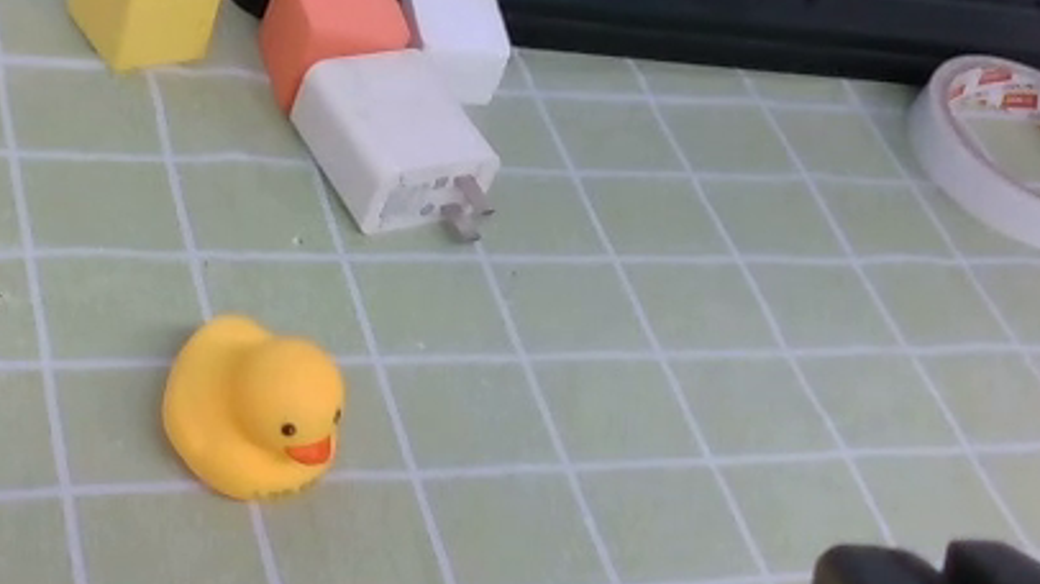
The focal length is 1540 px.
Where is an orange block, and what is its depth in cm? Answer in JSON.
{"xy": [331, 11], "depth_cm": 49.2}
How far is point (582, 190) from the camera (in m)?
0.522
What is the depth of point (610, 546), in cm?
42.1
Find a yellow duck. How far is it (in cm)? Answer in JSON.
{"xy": [252, 395], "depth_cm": 37.8}
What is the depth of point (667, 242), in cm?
51.5
